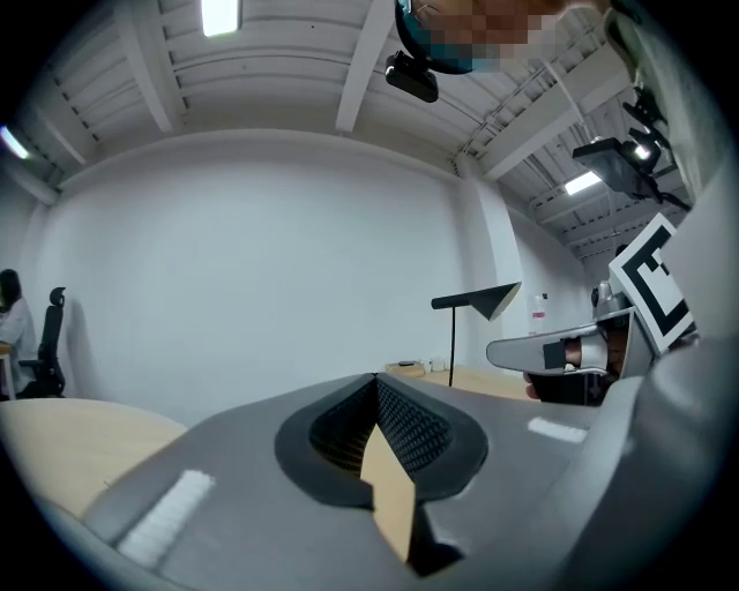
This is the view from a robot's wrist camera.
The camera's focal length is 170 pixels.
Question: Estimate the distance from the camera to the spot at <342, 197>.
Answer: 116.3 centimetres

Question: does the spot at <342, 298> sit closer to the lens than the spot at <506, 240> does
Answer: Yes

Question: Tell me whether the spot at <483, 374> is closer to the camera than the spot at <211, 338>.
Answer: No

Question: What is the depth value of the spot at <219, 350>?
Answer: 79.9 centimetres

Question: If I'm looking through this camera, how far away is the spot at <396, 338>?
Answer: 115.0 centimetres

